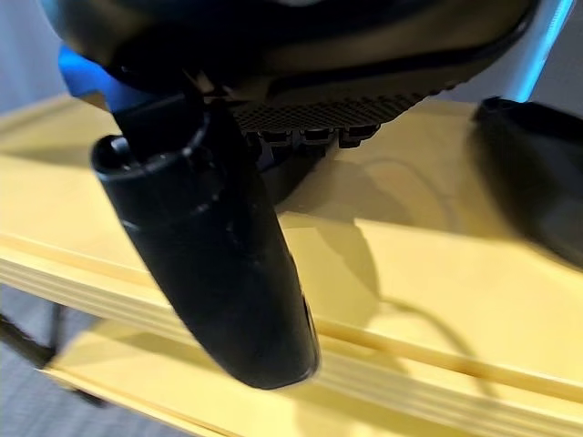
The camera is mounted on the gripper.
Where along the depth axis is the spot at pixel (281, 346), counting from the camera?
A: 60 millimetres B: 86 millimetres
B
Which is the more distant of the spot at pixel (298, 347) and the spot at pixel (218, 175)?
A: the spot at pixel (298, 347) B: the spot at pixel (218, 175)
A
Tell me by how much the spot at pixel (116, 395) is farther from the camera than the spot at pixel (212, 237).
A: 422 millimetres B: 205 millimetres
A
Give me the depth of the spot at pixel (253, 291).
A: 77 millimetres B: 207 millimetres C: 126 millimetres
A
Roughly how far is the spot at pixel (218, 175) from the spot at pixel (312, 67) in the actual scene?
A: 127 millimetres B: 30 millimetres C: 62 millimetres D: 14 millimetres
B
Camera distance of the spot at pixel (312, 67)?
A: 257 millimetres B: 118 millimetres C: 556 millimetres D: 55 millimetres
D
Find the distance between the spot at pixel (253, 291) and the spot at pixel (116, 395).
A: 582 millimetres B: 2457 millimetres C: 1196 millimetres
A
